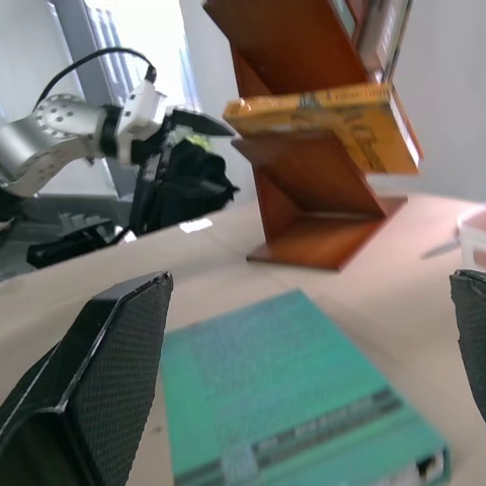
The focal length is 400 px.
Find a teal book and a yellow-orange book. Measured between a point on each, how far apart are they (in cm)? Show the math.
Teal book: pixel (276, 402), depth ≈ 29.4 cm
Yellow-orange book: pixel (365, 113), depth ≈ 41.8 cm
Offset in the image plane ≈ 27.0 cm
Depth offset = 41.8 - 29.4 = 12.4 cm
Total distance = √(offset in the image plane² + depth offset²) = √(27.0² + 12.4²) = 29.7 cm
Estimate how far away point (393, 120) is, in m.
0.414
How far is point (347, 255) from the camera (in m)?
0.547
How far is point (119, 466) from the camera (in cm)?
6.9
